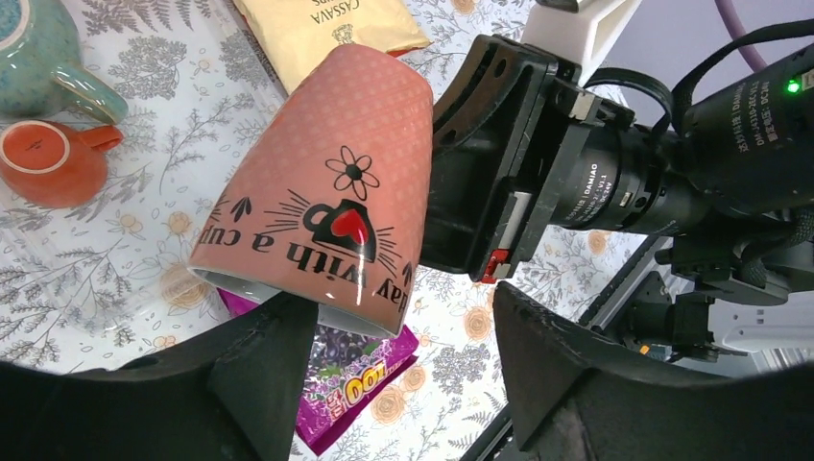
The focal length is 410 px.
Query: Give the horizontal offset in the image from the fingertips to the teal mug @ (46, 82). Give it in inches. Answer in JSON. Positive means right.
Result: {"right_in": -9.8}
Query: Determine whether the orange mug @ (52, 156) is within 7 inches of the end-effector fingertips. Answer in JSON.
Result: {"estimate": false}
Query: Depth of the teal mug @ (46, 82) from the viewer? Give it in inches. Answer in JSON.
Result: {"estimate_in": 11.2}
